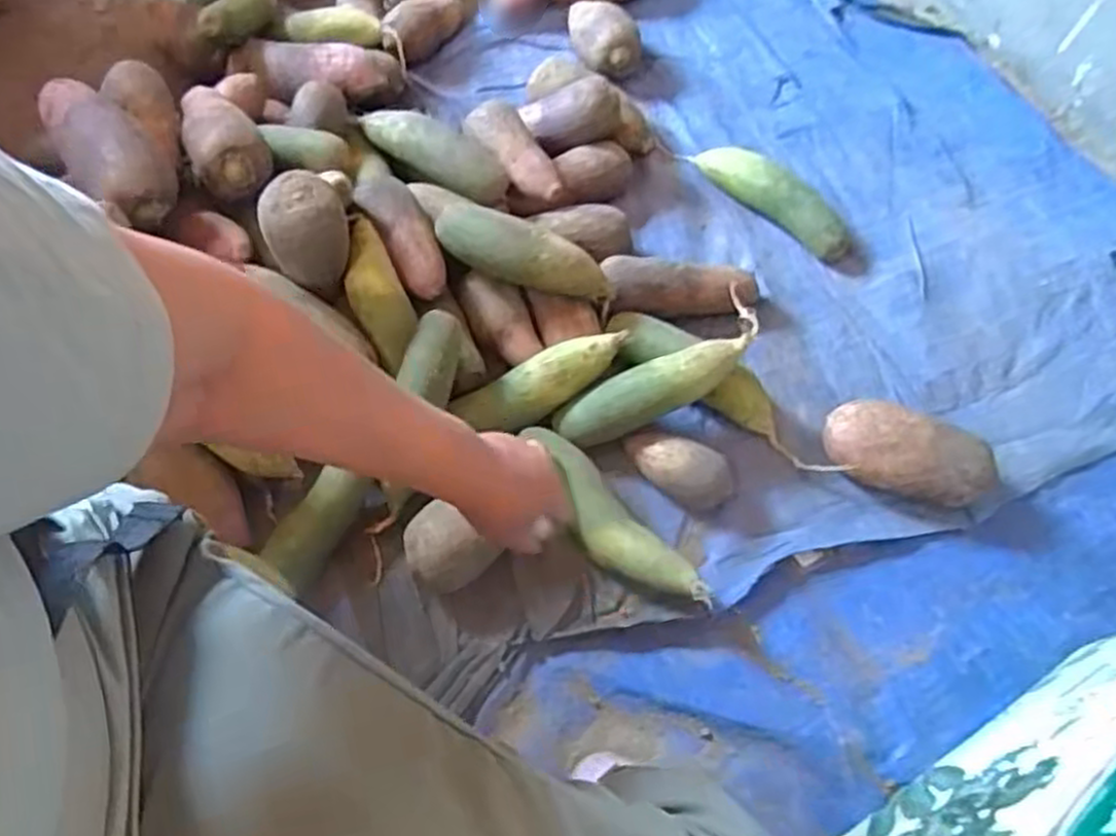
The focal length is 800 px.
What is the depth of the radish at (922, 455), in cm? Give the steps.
Endpoints: (823, 425), (999, 487)
True span ≈ 18.2 cm
Span in pixels = sqrt((999 - 823)^2 + (487 - 425)^2) = 187 px
Distance from the camera = focal length * true span / span in pixels = 800 * 18.2 / 187 = 77.9 cm
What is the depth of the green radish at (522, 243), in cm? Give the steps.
Endpoints: (434, 223), (608, 283)
True span ≈ 19.0 cm
Span in pixels = sqrt((608 - 434)^2 + (283 - 223)^2) = 184 px
Distance from the camera = focal length * true span / span in pixels = 800 * 19.0 / 184 = 82.6 cm
